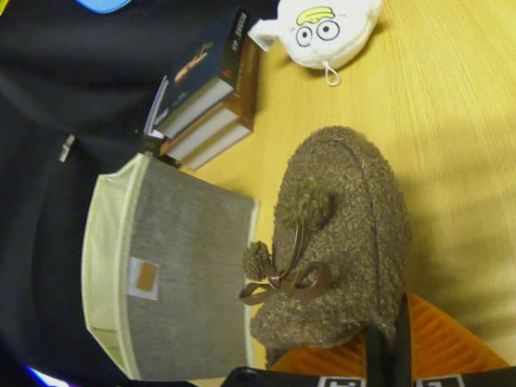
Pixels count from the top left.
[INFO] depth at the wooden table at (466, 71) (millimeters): 253
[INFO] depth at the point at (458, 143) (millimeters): 239
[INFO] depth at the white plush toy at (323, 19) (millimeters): 333
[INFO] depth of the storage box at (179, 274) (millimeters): 307
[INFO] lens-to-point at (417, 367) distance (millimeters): 74
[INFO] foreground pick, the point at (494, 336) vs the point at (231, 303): point at (494, 336)
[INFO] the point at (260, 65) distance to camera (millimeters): 571
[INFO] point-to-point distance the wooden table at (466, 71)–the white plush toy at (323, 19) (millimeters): 202
